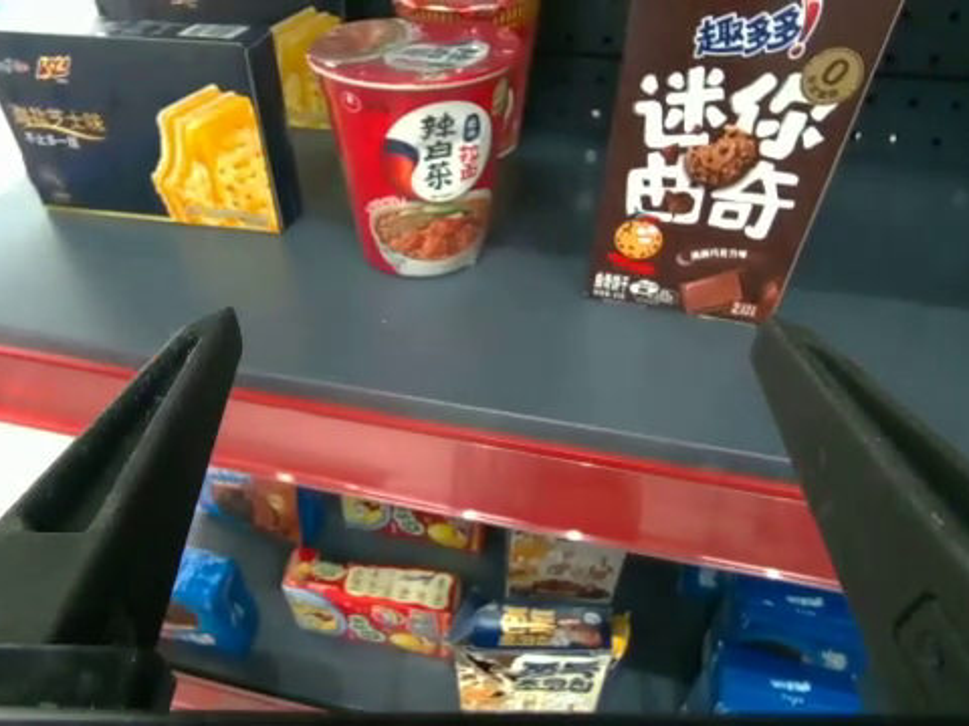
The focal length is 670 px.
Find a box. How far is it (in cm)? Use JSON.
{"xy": [747, 73], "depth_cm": 24.4}
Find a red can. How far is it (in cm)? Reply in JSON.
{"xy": [414, 77], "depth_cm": 27.0}
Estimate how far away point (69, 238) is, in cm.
37.6
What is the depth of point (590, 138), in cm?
45.8
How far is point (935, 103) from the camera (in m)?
0.414
